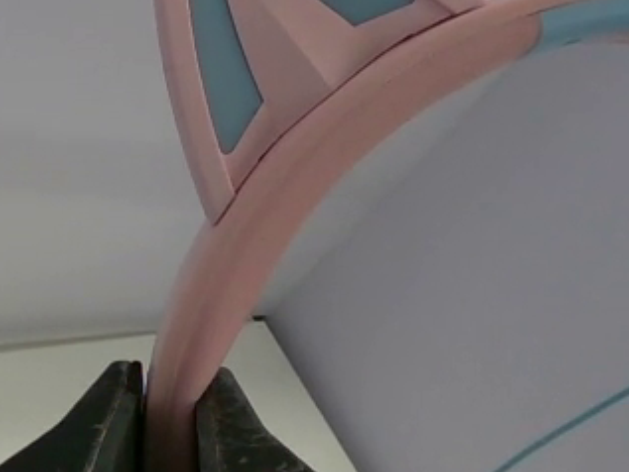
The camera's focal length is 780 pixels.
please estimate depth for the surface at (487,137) about 96 cm
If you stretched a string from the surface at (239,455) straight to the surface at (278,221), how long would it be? about 4 cm
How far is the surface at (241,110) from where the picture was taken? about 12 cm
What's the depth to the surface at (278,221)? about 12 cm
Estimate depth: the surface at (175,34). about 12 cm
